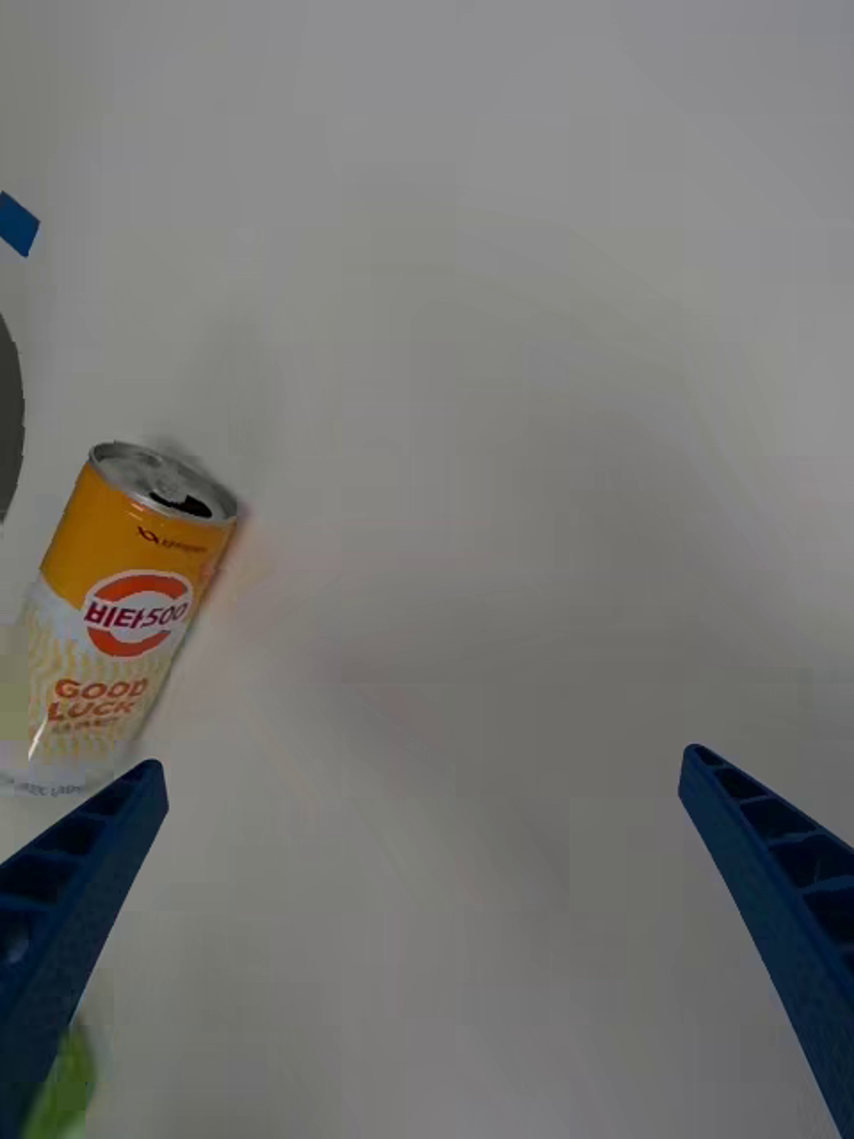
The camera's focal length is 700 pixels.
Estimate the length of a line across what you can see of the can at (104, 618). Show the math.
Actual size ≈ 13.0 cm
Endpoints: (28, 788), (176, 460)
Size in pixels = √((176 - 28)² + (788 - 460)²) = 360 px
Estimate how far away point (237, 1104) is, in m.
0.264
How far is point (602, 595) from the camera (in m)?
0.197
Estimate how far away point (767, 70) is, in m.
0.176
